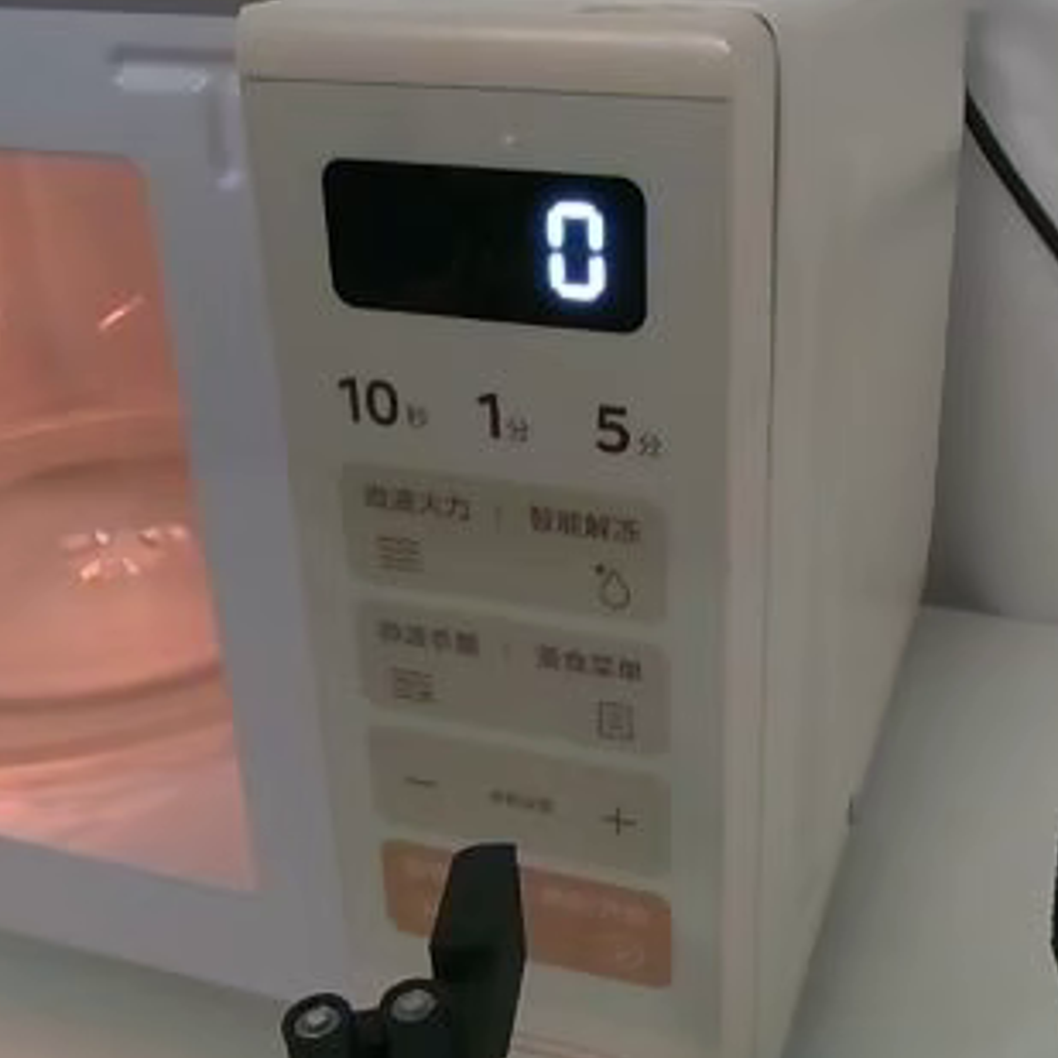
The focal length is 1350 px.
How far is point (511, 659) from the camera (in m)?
0.234
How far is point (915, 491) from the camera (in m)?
0.450
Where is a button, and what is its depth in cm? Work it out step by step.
Location: (477, 792)
Edges: (370, 773), (670, 829)
Apparent span = √((670 - 370)² + (829 - 773)²) = 305 px
Actual span ≈ 5.9 cm
Distance = focal length × actual span / apparent span = 1350 × 5.9 / 305 = 26.1 cm
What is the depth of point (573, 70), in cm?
19.1
